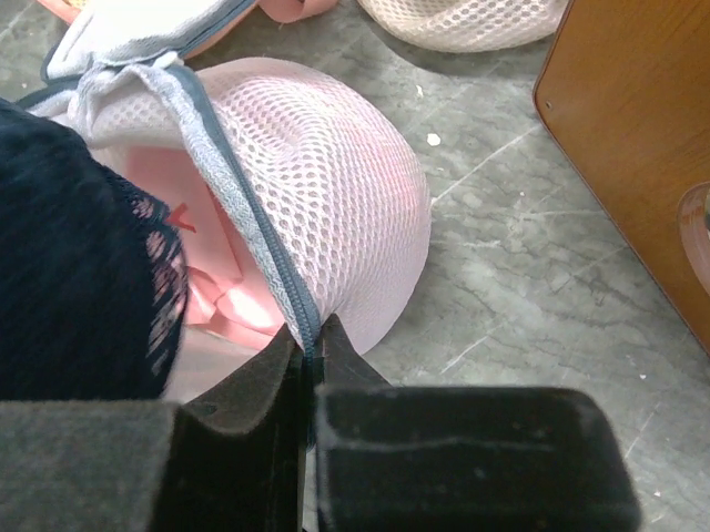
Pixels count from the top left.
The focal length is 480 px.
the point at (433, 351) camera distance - 262 mm
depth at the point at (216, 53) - 293 mm
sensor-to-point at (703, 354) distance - 237 mm
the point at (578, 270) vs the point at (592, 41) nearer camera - The point at (592, 41)
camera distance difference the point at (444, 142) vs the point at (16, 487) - 236 mm
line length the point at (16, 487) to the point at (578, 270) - 259 mm
